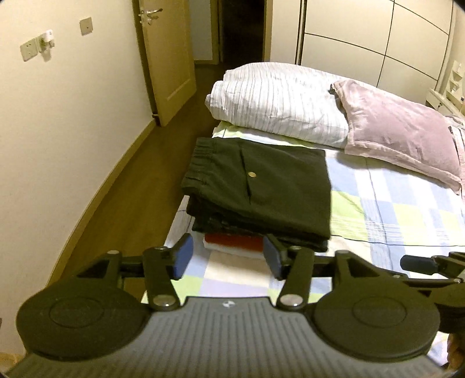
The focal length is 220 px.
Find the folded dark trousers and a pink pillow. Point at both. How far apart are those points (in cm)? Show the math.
Folded dark trousers: at (273, 186), depth: about 40.6 cm
Pink pillow: at (404, 137), depth: about 60.2 cm
Offset in the image plane: about 60.3 cm
Depth offset = 60.2 - 40.6 = 19.6 cm
Distance = sqrt(offset in the image plane^2 + depth offset^2) = sqrt(60.3^2 + 19.6^2) = 63.4 cm
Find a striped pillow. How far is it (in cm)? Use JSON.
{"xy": [279, 102], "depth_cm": 73.3}
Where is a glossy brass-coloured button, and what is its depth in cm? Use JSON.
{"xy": [251, 174], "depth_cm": 41.9}
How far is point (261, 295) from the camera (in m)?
0.42
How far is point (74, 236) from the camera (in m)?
1.03
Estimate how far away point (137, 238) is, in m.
1.10
